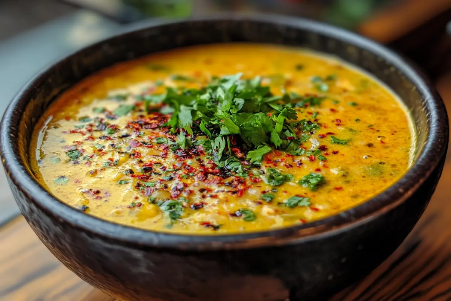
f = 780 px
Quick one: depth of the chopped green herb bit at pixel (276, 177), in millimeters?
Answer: Approximately 275 mm.
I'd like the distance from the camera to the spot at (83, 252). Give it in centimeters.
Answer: Approximately 23.7 cm.
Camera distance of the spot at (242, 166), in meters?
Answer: Approximately 0.281 m.
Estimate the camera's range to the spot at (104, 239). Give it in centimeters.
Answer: Approximately 22.9 cm.
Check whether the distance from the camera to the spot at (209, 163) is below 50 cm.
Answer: Yes.
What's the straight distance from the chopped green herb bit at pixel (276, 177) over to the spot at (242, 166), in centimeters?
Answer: Approximately 1.3 cm.
